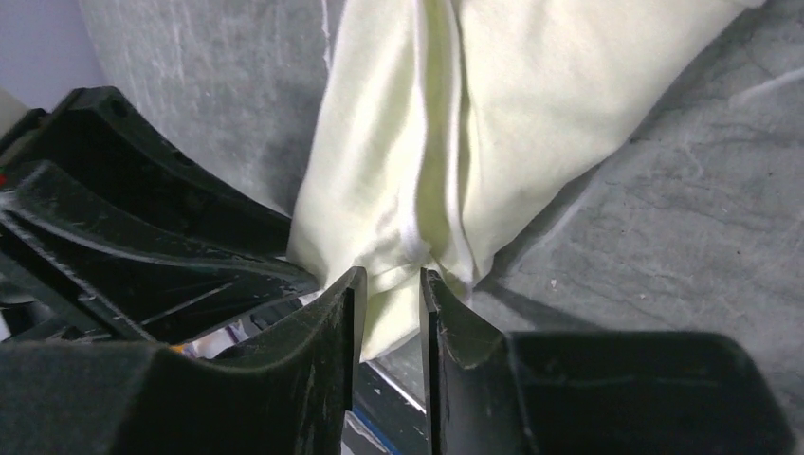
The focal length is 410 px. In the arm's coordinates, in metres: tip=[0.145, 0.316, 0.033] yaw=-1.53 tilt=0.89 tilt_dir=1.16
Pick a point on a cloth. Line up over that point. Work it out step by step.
Cloth: pixel (489, 92)
Where the gripper would land: (408, 269)
Error right in the image ≈ 0.028 m
Error up in the image ≈ 0.068 m
Image right, in the arm's axes = (cos(yaw), sin(yaw)) = (cos(-1.53), sin(-1.53)) = (0.041, -0.999)
Image up, in the arm's axes = (-sin(yaw), cos(yaw)) = (0.999, 0.041)
Move = error right × image right + error up × image up = 0.028 × (0.041, -0.999) + 0.068 × (0.999, 0.041) = (0.069, -0.025) m
Goal = tip + move = (0.145, 0.316) + (0.069, -0.025) = (0.214, 0.291) m
Distance to move = √(0.069² + (-0.025)²) = 0.073 m
Lined up before moving (within 0.02 m)? 0.073 ≥ 0.02, so no
